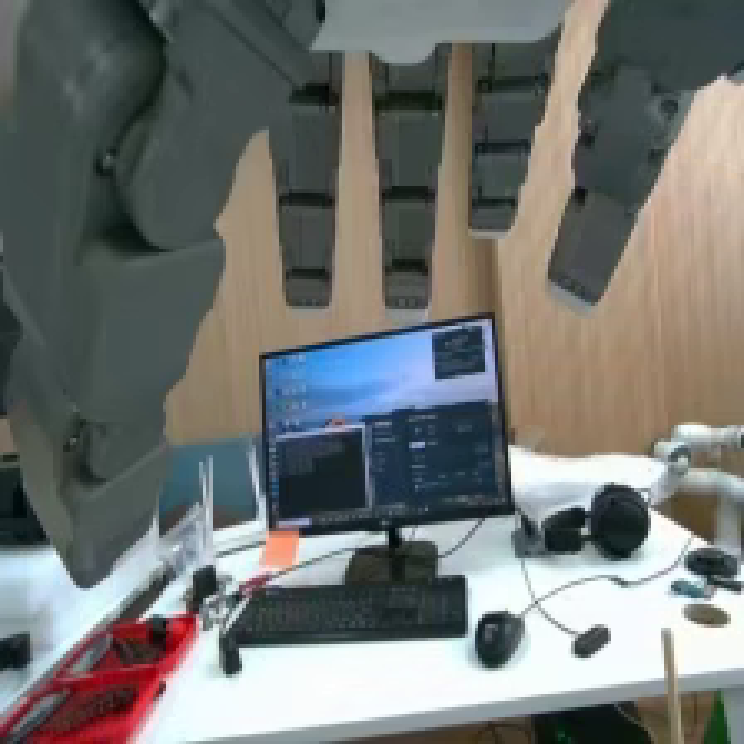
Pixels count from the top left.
**Is the monitor @ x=396, y=430 narrow enough to go between the gripper's fingers at their full opening of 30 cm? Answer yes or no.**
No

**What horizontal direction, left or right, takes the black keyboard @ x=274, y=616 to the monitor @ x=396, y=430 in this picture?**
right

**Which way must the black keyboard @ x=274, y=616 move to reach the mouse @ x=499, y=632, left or right?**
right

**If someone dragged the monitor @ x=396, y=430 to the mouse @ x=499, y=632, would that drag bring the object closer to the camera or farther from it?**
closer

**Up or down in the image: which way must the monitor @ x=396, y=430 move to reach the black keyboard @ x=274, y=616?**
down

**Against the mouse @ x=499, y=632, is the monitor @ x=396, y=430 down or up in the picture?**
up

